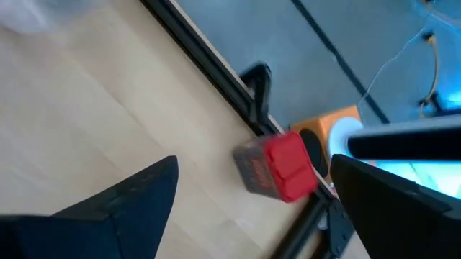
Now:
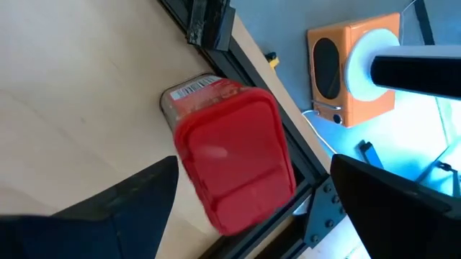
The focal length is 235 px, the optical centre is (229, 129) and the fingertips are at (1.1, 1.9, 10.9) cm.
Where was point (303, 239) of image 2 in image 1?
[331, 250]
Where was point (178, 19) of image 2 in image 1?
[242, 110]
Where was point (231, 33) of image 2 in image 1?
[268, 116]
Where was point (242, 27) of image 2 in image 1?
[271, 115]
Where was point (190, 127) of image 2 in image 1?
[271, 147]
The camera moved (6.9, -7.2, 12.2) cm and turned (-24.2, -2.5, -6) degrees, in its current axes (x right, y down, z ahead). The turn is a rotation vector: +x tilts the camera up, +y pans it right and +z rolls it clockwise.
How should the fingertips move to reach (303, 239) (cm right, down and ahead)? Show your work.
Same point in image 1: (331, 250)
Lens distortion: small
With the camera's turn undone = (331, 250) rotated by (24.2, 2.5, 6) degrees = (323, 152)
Shift in y = 152 - 239 = -87 px
Pixels from centre = 152 - 129 = 23 px
Depth = (focal length * move down - pixels from centre * move ahead) / shift = (235 * (-7.2) - 23 * 12.2) / (-87) = (-1692 - 280.6) / (-87) = -1972.6 / (-87) = 22.7 cm
Right of the camera = (x - centre x) * depth / focal length = (303 - 229) * 22.7 / 235 = 7.1 cm
Down from the camera = (y - centre y) * depth / focal length = (239 - 129) * 22.7 / 235 = 10.6 cm
Offset = (right, down, depth) - fingertips = (7.1, 10.6, 22.7) - (1.1, 1.9, 10.9) = (6.0, 8.7, 11.8) cm
If I closed now, would that point be between the fingertips? no
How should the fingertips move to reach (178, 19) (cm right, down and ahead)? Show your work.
Same point in image 1: (242, 110)
Lens distortion: small
With the camera's turn undone = (242, 110) rotated by (24.2, 2.5, 6) degrees = (263, 2)
Shift in x = 263 - 178 = 85 px
Pixels from centre = 263 - 229 = 34 px
Depth = (focal length * move right - pixels from centre * move ahead) / shift = (235 * 6.9 - 34 * 12.2) / 85 = (1621.5 - 414.8) / 85 = 1206.7 / 85 = 14.2 cm
Right of the camera = (x - centre x) * depth / focal length = (178 - 229) * 14.2 / 235 = -3.1 cm
Down from the camera = (y - centre y) * depth / focal length = (19 - 129) * 14.2 / 235 = -6.6 cm
Offset = (right, down, depth) - fingertips = (-3.1, -6.6, 14.2) - (1.1, 1.9, 10.9) = (-4.2, -8.5, 3.3) cm
If I closed now, would that point be between the fingertips? no
